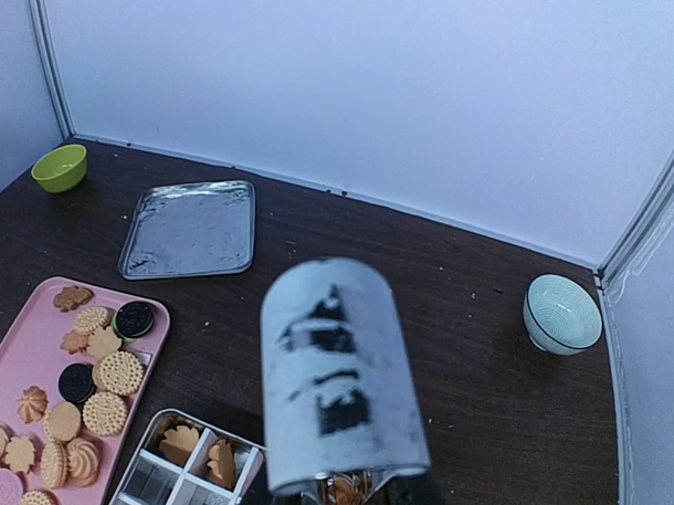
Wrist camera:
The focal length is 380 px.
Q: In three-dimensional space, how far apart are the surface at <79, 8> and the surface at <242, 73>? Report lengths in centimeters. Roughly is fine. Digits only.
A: 40
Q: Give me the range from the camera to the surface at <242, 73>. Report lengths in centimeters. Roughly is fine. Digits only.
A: 53
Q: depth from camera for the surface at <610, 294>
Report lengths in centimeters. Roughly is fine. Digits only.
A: 54
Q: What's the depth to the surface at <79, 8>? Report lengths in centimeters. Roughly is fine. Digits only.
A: 50
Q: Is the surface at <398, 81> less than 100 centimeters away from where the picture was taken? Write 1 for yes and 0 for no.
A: 1
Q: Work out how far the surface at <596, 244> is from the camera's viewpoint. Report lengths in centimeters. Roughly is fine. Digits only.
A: 53
